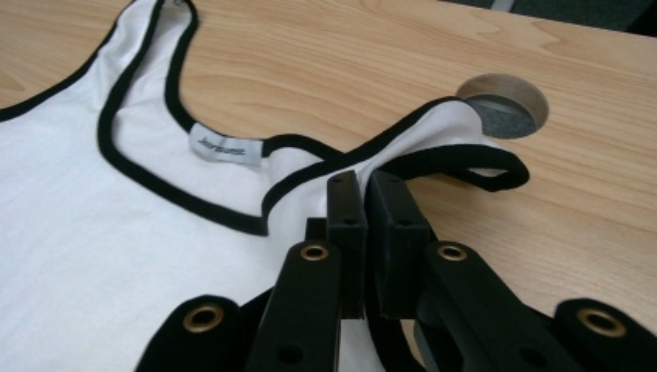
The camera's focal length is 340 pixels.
Operator: Is pixel x=132, y=73 nearer the camera than pixel x=287, y=155 is?
A. Yes
B. No
Robot: B.
Operator: Does the camera see the small white label at x=225, y=144 from a shorter distance than pixel x=292, y=273?
A. Yes
B. No
Robot: B.
Operator: how far away is the small white label at x=225, y=144 from pixel x=132, y=73
A. 11 cm
B. 6 cm
Robot: A.
Operator: Need depth of pixel x=572, y=121 from the camera.
A. 8 cm
B. 6 cm
C. 18 cm
D. 12 cm
Robot: C.
Operator: which one is more distant pixel x=191, y=59 or pixel x=220, y=222
A. pixel x=191, y=59
B. pixel x=220, y=222
Robot: A.
Operator: Estimate the distance between the camera and pixel x=90, y=121.
A. 39 cm
B. 12 cm
C. 22 cm
Robot: C.
